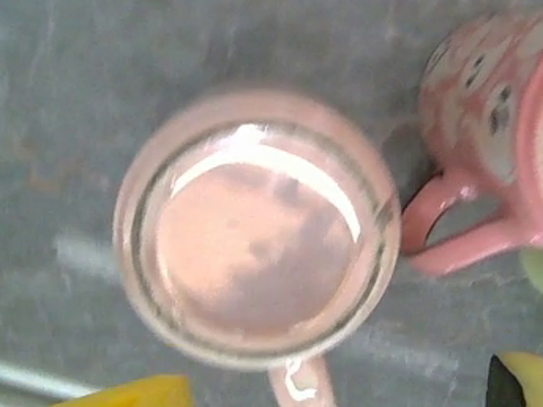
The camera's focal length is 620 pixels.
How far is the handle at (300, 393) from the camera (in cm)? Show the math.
Real size ≈ 1.9 cm
Edge pixels: (278, 401), (330, 384)
Apparent size = √((330 − 278)² + (401 − 384)²) = 55 px
Depth = focal length × real size ÷ apparent size = 620 × 1.9 ÷ 55 = 21.4 cm
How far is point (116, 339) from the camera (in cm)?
29.8
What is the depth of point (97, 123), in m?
0.28
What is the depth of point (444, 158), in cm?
27.1
